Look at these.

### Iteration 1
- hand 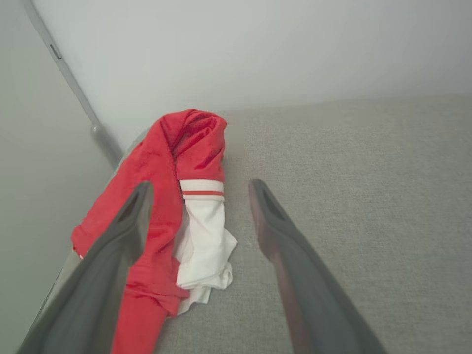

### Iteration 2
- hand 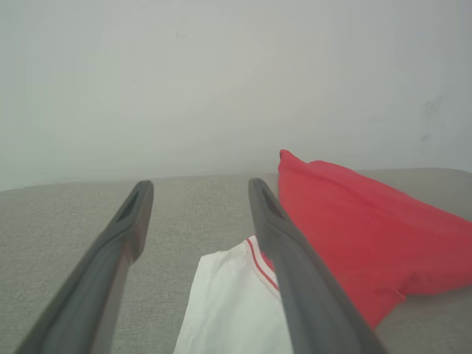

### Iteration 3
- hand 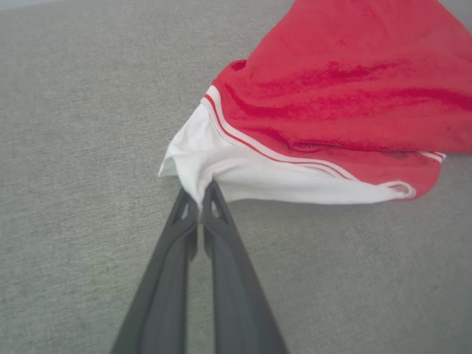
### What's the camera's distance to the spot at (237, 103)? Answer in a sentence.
Looking through the camera, the spot at (237, 103) is about 190mm away.

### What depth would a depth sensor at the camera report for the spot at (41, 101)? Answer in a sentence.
The range from the camera to the spot at (41, 101) is 191mm.

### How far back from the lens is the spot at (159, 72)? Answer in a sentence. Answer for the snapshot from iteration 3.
In camera coordinates, the spot at (159, 72) has a depth of 220mm.

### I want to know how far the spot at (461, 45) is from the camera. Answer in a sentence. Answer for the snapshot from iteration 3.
Along the camera's viewing axis, the spot at (461, 45) is 285mm out.

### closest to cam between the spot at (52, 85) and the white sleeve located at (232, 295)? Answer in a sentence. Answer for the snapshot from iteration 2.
Of the spot at (52, 85) and the white sleeve located at (232, 295), the one in front from the camera's view is the white sleeve located at (232, 295).

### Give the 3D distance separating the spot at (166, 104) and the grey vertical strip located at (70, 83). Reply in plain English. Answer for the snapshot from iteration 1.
Straight-line distance, the spot at (166, 104) to the grey vertical strip located at (70, 83): 247mm.

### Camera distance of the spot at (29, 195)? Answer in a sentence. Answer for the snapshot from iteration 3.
From the lens, the spot at (29, 195) is about 157mm away.

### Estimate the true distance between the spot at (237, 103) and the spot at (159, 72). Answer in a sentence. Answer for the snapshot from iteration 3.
A string stretched from the spot at (237, 103) to the spot at (159, 72) would measure 90mm.

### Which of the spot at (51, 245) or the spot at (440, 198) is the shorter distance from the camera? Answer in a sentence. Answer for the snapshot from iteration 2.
Between the spot at (440, 198) and the spot at (51, 245), the nearer to the camera turns out to be the spot at (51, 245).

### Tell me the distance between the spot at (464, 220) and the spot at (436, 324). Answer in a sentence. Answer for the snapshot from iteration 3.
The distance from the spot at (464, 220) to the spot at (436, 324) is 89mm.

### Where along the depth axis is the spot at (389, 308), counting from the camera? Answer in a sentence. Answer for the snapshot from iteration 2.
Measured from the camera, the spot at (389, 308) is 247mm away.

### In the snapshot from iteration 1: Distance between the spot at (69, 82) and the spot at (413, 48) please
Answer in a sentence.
The spot at (69, 82) and the spot at (413, 48) sit about 775mm from each other.

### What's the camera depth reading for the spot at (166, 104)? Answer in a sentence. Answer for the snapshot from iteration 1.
The photo places the spot at (166, 104) at a depth of 623mm.

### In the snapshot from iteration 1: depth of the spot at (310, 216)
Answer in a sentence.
Measured from the camera, the spot at (310, 216) is 250mm away.

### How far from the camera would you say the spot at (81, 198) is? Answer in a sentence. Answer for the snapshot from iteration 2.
The spot at (81, 198) lies at roughly 378mm from the camera.

